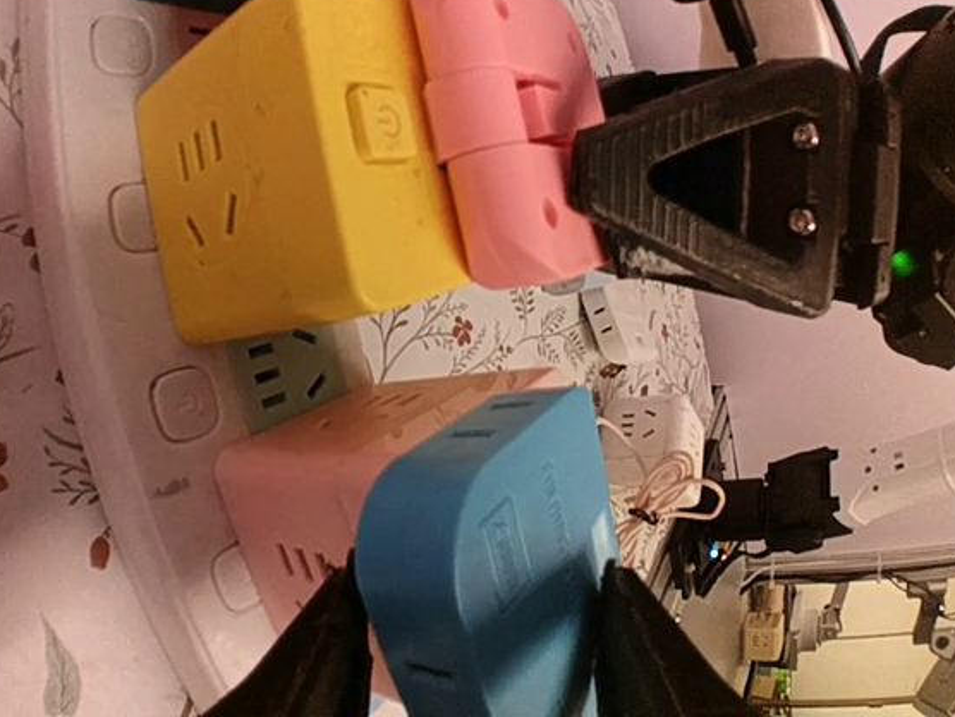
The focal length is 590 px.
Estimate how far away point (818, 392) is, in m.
0.646
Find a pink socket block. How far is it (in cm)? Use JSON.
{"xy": [512, 90], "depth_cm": 9.6}
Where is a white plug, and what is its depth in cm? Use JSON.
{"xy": [615, 312], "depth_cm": 34.9}
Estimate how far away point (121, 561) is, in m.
0.117
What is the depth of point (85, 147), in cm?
10.1
